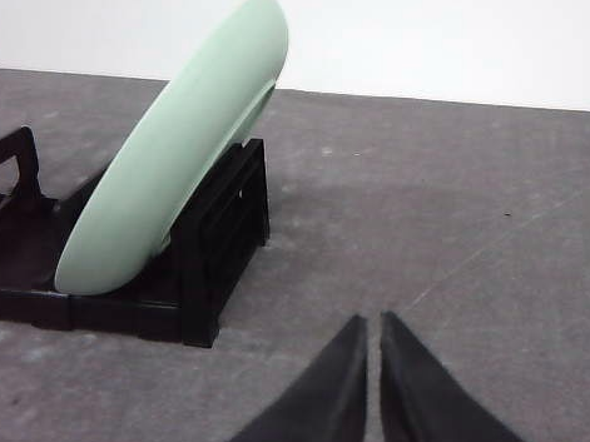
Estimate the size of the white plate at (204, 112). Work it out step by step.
Actual size ≈ 17.3 cm
Edge pixels: (69, 292), (281, 12)
Apparent size = sqrt((281 - 69)^2 + (292 - 12)^2) = 351 px
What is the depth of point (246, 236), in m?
0.375
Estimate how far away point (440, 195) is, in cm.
48.6
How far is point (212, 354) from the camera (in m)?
0.308
